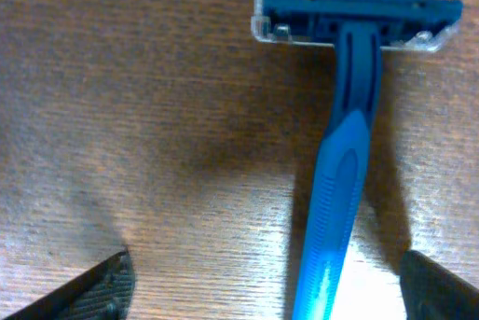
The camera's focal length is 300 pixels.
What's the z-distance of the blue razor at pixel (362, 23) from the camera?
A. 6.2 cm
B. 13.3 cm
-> A
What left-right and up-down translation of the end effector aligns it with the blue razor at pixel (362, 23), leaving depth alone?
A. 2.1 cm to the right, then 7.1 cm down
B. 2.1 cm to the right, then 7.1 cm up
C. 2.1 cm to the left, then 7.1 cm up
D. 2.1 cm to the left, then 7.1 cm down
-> B
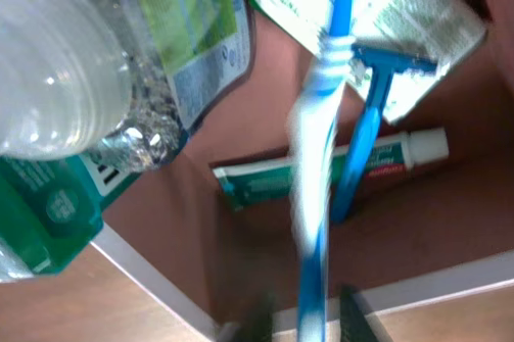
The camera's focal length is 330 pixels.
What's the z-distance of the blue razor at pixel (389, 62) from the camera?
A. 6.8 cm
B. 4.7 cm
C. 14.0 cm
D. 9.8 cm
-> C
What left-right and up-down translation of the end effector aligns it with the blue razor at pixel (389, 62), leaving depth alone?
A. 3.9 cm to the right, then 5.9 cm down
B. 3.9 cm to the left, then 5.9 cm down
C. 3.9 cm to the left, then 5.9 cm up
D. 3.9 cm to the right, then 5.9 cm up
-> D
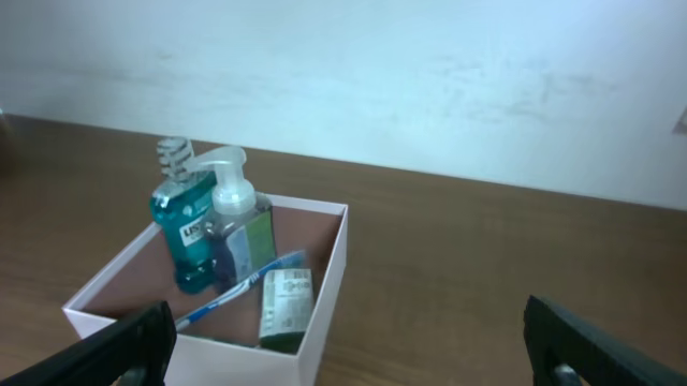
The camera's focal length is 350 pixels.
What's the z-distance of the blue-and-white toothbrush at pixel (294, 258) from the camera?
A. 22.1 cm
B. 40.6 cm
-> B
